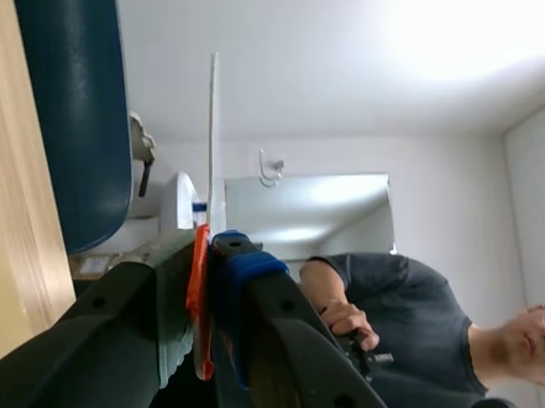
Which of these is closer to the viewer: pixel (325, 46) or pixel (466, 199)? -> Comparing pixel (325, 46) with pixel (466, 199), the nearer to the camera is pixel (325, 46).
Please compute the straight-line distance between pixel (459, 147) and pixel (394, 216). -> From pixel (459, 147) to pixel (394, 216) it is 0.58 metres.
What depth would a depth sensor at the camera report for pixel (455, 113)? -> The depth of pixel (455, 113) is 2.64 metres.
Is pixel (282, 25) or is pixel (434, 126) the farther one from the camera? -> For pixel (282, 25) versus pixel (434, 126), the deeper object is pixel (434, 126).
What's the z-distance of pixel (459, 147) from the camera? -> Relative to the camera, pixel (459, 147) sits at a depth of 2.91 metres.
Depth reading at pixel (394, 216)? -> Along the camera's viewing axis, pixel (394, 216) is 2.81 metres out.
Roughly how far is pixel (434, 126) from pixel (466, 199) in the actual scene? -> Taking depth into account, pixel (434, 126) and pixel (466, 199) are 0.46 metres apart.
